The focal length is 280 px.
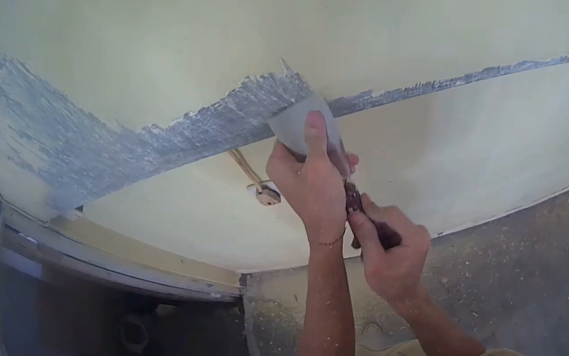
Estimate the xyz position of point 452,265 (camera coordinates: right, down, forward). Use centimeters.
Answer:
(82.0, 46.1, 114.3)

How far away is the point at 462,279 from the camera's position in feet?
3.59

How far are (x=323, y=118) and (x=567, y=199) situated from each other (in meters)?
1.69

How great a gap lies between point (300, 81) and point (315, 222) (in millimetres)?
132

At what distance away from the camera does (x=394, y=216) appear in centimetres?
25.3

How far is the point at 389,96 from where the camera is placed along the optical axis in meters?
0.26

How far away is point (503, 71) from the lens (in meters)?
0.21

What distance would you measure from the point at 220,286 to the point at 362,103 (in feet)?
4.98

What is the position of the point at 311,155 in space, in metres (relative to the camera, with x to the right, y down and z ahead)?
(0.025, -0.021, 0.251)

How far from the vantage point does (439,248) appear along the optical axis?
1.19 m

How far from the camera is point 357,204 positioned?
27.3 cm

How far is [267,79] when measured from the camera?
0.791 ft

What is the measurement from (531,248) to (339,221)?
1457 millimetres

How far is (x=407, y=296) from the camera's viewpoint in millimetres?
256

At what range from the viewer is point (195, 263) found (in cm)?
127.3

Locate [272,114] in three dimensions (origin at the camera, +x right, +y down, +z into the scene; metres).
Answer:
(-0.013, -0.065, 0.280)
